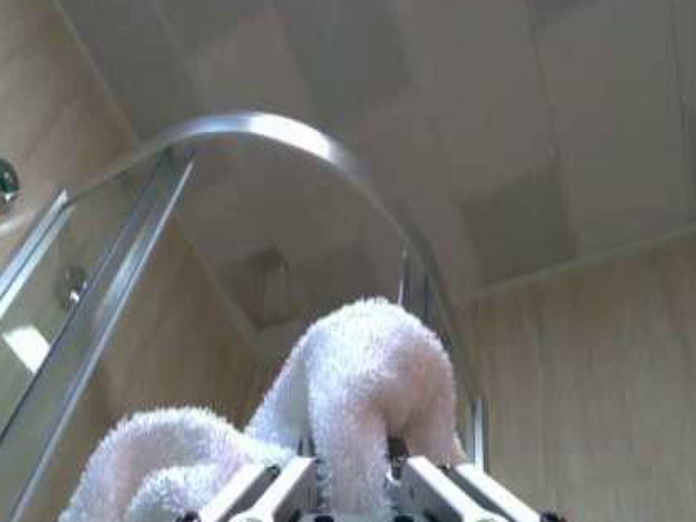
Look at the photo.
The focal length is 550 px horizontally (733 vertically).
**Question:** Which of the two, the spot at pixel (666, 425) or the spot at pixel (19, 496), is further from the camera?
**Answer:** spot at pixel (666, 425)

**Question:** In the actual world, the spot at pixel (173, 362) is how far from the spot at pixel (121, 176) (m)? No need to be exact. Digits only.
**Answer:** 0.5

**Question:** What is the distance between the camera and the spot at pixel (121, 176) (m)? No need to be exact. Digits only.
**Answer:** 1.4

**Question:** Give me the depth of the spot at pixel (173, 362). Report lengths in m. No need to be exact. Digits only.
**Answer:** 1.7

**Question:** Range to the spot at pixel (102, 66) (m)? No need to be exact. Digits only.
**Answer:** 1.7

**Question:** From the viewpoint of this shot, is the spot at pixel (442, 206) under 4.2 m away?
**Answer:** yep

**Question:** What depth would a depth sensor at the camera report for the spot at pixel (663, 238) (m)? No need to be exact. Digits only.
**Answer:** 1.7

